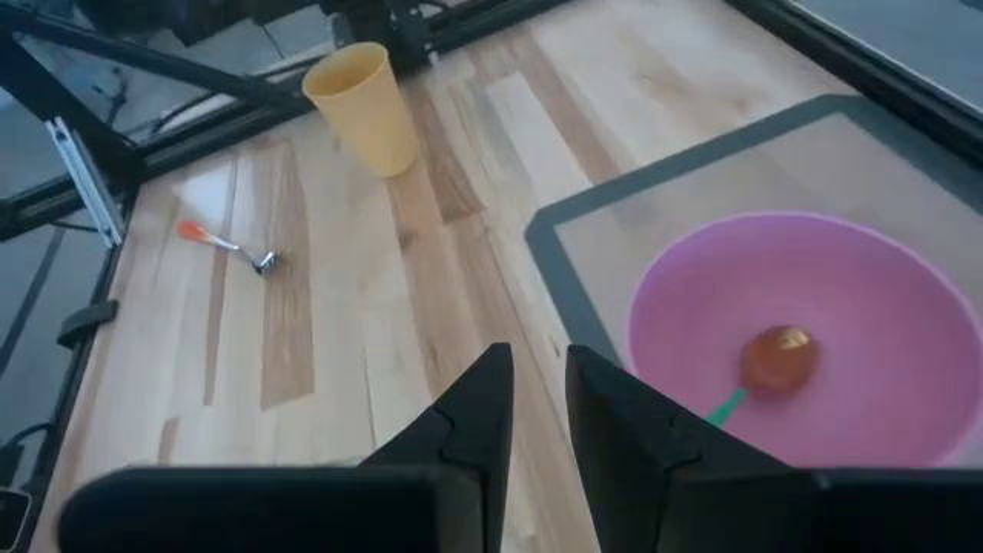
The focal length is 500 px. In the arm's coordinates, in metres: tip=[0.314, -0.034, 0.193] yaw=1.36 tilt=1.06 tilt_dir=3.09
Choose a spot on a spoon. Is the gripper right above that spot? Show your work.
Spoon: pixel (768, 366)
Where the gripper would land: (615, 552)
Offset right in the picture ≈ 0.097 m
Offset up in the picture ≈ 0.081 m
Picture right, in the arm's axes = (cos(yaw), sin(yaw)) = (cos(1.36), sin(1.36)) = (0.209, 0.978)
Picture up, in the arm's axes = (-sin(yaw), cos(yaw)) = (-0.978, 0.209)
Move = offset right * picture right + offset up * picture up = 0.097 * (0.209, 0.978) + 0.081 * (-0.978, 0.209) = (-0.059, 0.112) m
Target = tip + move = (0.314, -0.034) + (-0.059, 0.112) = (0.255, 0.078) m
Distance to move = sqrt((-0.059)^2 + 0.112^2) = 0.127 m
Lined up (within 0.02 m)? 0.127 >= 0.02, so no
